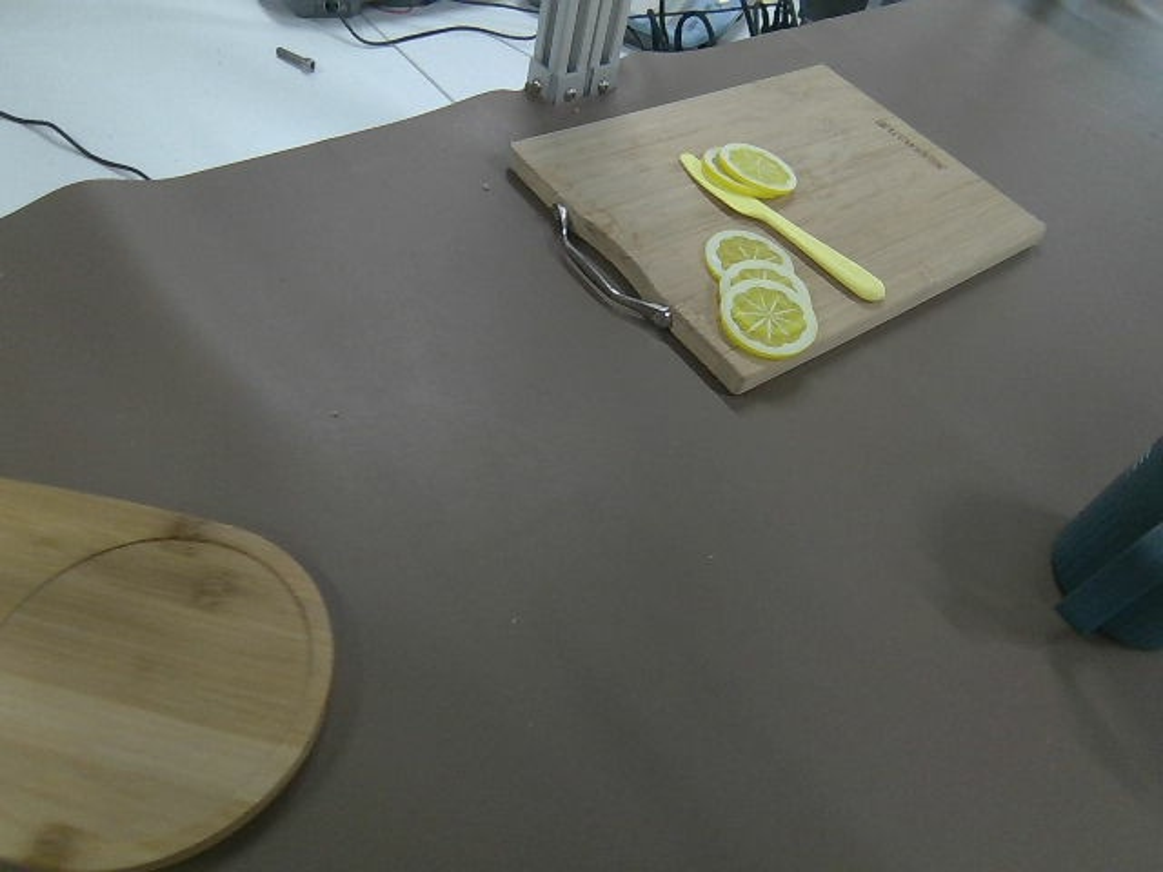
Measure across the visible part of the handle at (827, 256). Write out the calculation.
Physical span ~ 10.1 cm
Endpoints: (760, 206), (882, 298)
Span in the image = sqrt((882 - 760)**2 + (298 - 206)**2) = 153 px
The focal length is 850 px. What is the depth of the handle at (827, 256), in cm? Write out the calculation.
Depth = focal length * physical span / span in the image = 850 * 10.1 / 153 = 56.1 cm
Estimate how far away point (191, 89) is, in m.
0.743
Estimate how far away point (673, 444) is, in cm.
44.9
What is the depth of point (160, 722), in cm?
31.0
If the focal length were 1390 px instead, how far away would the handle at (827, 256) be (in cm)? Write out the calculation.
Depth = focal length * physical span / span in the image = 1390 * 10.1 / 153 = 91.8 cm
